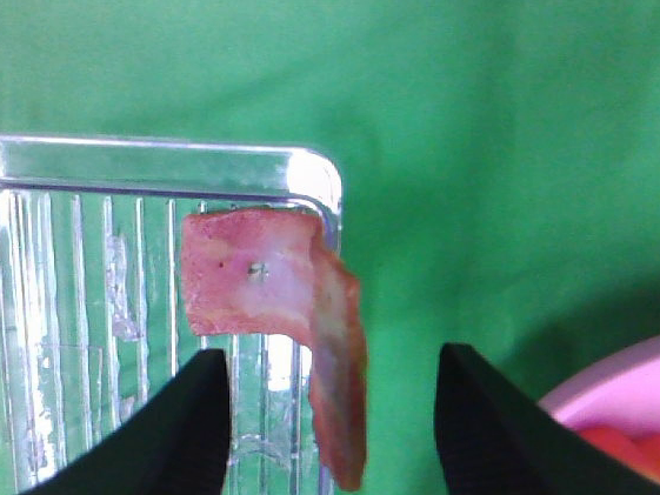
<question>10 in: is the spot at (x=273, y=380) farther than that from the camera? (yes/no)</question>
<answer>no</answer>
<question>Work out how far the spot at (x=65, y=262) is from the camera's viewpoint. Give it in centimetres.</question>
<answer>20.4 cm</answer>
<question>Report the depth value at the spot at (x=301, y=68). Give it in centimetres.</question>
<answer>18.0 cm</answer>
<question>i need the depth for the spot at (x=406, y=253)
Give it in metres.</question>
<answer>0.188 m</answer>
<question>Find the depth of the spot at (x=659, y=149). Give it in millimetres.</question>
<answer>173 mm</answer>
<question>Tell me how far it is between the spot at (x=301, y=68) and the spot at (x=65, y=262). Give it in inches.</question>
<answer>4.2 in</answer>
